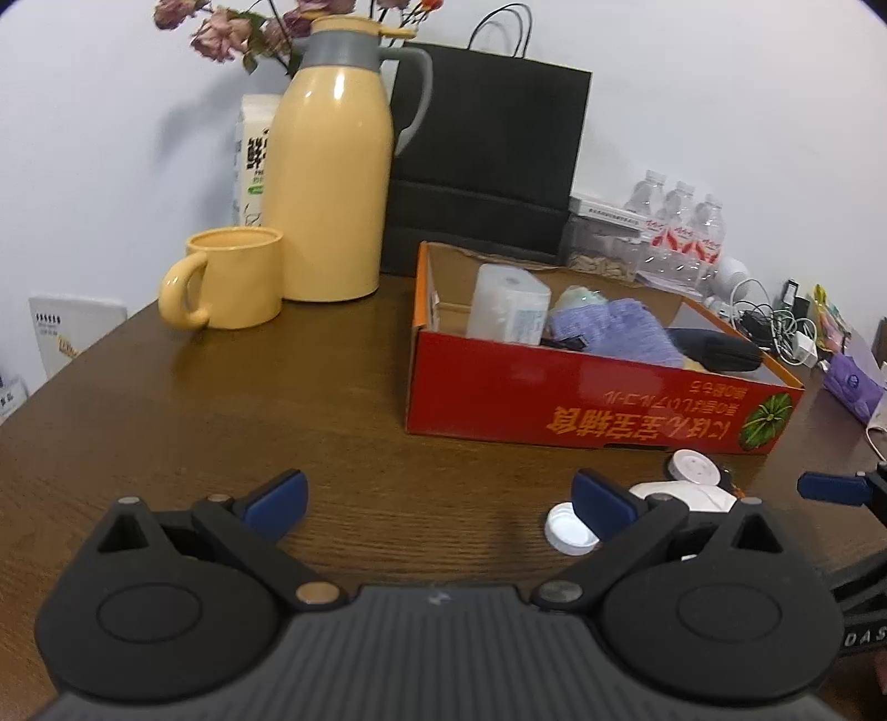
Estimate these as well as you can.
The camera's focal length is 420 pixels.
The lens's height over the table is 0.162 m.
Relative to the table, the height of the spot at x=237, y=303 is 0.027 m.
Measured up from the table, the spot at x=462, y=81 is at 0.275 m.
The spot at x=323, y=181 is 0.128 m above the table.
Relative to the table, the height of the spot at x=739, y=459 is 0.000 m.
